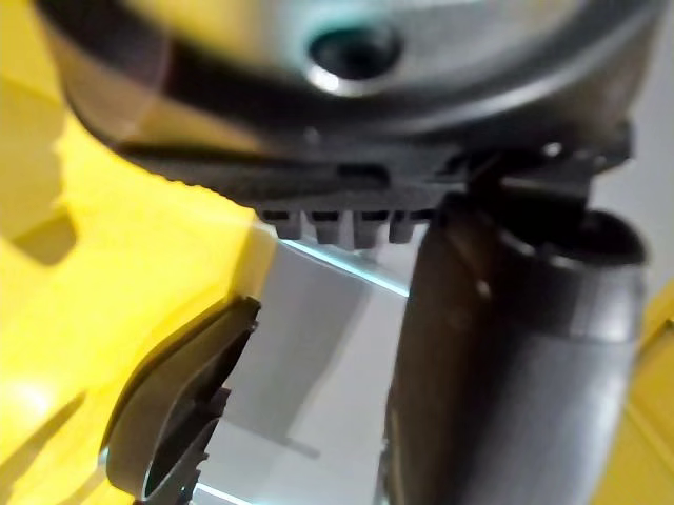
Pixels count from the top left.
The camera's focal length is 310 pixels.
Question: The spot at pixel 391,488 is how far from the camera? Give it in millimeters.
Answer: 77

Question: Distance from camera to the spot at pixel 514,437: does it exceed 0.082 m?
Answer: No

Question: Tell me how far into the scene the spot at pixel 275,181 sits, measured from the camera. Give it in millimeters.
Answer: 61

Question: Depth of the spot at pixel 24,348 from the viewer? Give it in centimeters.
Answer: 12.9

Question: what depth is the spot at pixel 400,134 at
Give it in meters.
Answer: 0.047

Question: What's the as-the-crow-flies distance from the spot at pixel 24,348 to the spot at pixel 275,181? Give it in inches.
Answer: 5.8

